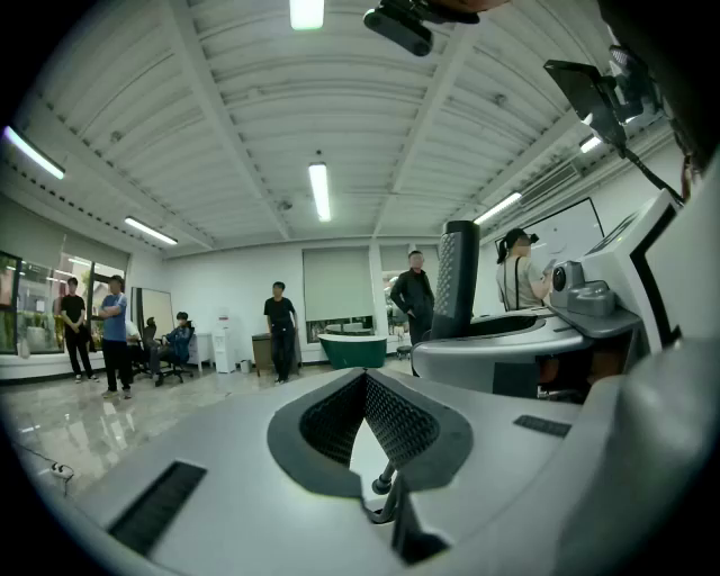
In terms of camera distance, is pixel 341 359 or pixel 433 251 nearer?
pixel 341 359

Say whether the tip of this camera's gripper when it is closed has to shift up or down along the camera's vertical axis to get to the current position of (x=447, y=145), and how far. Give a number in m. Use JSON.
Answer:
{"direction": "up", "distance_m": 1.726}

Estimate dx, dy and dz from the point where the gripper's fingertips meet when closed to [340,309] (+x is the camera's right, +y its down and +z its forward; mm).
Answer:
(-448, 468, 3398)

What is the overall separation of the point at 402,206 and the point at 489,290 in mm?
3335

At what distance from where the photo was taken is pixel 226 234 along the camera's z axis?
2854 millimetres

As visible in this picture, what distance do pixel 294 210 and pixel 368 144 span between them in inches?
64.85

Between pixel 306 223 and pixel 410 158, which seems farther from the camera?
pixel 306 223

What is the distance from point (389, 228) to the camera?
142.81 inches

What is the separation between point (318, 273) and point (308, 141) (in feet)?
8.178

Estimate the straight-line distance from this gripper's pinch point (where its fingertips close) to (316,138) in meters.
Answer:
2.104

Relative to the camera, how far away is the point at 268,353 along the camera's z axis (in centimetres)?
254.0

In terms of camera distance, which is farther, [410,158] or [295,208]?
[295,208]

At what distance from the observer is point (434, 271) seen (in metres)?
3.869

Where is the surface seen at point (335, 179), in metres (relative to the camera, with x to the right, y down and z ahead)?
(-0.348, -1.450, 2.081)

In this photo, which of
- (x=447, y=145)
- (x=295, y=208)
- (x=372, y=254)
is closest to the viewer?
(x=447, y=145)

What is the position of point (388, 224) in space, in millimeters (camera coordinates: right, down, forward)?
(590, -1311, 3496)

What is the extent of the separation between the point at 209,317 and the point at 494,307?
6884 millimetres

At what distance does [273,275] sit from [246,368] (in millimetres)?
1905

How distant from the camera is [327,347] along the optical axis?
2673 millimetres

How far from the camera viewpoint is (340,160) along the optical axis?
175.9cm

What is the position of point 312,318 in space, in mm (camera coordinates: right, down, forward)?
(-1012, 698, 3373)

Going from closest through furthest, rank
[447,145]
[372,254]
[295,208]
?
[447,145] < [295,208] < [372,254]

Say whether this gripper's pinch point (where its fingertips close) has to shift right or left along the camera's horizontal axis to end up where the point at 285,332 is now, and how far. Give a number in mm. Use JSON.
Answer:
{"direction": "left", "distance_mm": 1178}

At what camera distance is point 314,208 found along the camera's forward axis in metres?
2.677

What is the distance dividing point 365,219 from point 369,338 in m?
2.287

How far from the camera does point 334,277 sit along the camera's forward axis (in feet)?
11.742

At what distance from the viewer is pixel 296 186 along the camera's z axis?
207.7cm
